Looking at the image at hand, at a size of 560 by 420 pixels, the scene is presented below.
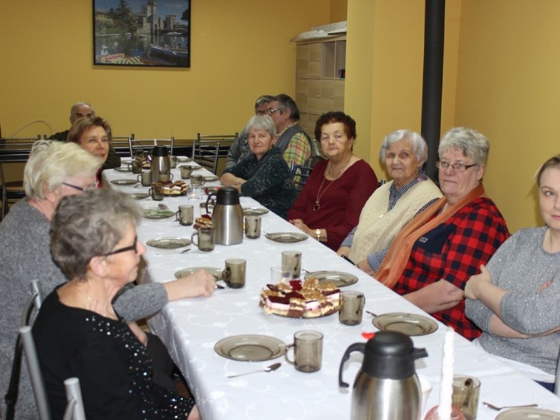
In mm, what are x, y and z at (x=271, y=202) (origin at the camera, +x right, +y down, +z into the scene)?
(-56, -49, 4184)

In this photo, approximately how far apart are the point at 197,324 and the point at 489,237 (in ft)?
3.72

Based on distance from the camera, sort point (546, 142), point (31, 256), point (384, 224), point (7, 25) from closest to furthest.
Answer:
point (31, 256) → point (384, 224) → point (546, 142) → point (7, 25)

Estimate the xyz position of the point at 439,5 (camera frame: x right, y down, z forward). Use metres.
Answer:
(1.09, -1.40, 4.51)

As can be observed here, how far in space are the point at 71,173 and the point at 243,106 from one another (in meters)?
5.38

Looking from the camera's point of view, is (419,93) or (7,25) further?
(7,25)

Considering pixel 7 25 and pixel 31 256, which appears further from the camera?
pixel 7 25

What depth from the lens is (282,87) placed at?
7.51 metres

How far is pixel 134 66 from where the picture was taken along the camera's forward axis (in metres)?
6.97

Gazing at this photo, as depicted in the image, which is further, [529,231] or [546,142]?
[546,142]

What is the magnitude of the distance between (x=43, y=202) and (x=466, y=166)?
1.55 m

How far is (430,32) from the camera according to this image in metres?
4.58

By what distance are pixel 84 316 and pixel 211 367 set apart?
1.04 feet

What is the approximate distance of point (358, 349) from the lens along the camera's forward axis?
3.66ft

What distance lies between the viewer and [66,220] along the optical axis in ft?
5.15

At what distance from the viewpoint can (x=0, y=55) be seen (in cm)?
656

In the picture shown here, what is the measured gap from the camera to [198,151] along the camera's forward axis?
6677 millimetres

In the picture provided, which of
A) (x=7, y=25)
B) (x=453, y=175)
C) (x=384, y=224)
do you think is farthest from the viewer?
(x=7, y=25)

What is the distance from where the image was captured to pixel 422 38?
4.87 m

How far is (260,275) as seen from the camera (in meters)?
2.34

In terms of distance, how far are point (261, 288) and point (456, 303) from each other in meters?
0.73

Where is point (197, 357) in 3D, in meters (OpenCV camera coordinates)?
(-0.20, 0.36, 1.63)

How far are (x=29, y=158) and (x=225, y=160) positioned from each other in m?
5.28
